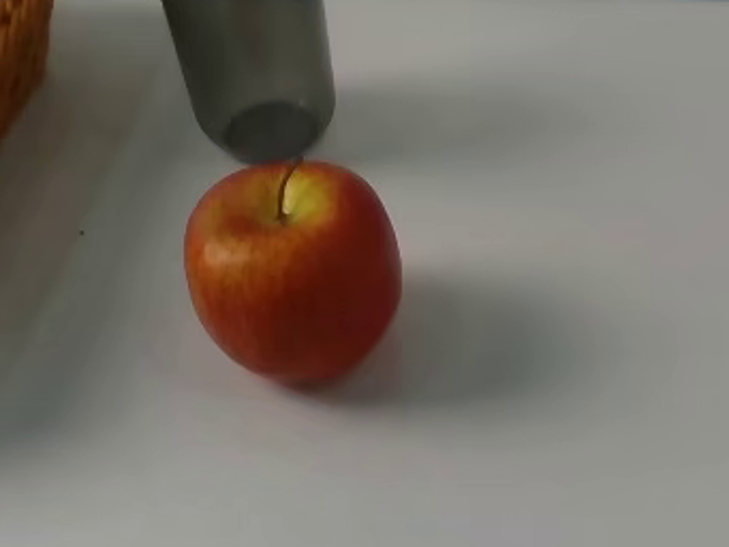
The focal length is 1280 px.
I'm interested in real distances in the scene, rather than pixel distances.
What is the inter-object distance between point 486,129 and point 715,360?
168 millimetres

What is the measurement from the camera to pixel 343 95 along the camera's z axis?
61.9 cm

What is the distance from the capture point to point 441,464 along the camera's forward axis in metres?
0.455

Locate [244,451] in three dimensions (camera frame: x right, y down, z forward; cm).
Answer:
(-4.4, 6.5, 47.0)

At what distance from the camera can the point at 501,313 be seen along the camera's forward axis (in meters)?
0.506

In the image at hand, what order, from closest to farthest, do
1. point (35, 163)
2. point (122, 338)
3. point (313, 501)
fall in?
1. point (313, 501)
2. point (122, 338)
3. point (35, 163)

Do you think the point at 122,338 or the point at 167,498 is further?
the point at 122,338

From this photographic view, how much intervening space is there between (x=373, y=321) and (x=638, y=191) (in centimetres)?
15.1

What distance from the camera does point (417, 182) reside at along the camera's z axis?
0.568m

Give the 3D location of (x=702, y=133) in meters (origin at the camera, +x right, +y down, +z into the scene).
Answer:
(0.151, -0.063, 0.571)

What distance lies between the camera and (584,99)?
59.8 cm

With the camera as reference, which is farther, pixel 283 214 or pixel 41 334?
pixel 41 334

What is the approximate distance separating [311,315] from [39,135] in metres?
0.226

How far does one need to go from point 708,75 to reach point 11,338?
0.331 m

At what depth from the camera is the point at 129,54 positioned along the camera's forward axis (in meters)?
0.659

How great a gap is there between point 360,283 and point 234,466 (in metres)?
0.081

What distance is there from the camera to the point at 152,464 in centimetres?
47.1

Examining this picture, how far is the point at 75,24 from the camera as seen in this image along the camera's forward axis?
0.682 metres

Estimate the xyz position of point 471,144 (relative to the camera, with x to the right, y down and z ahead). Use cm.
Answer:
(4.8, -5.8, 58.3)

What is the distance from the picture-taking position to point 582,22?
0.641 metres

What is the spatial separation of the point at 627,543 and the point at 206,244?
0.178 meters

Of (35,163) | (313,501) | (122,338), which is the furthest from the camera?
(35,163)
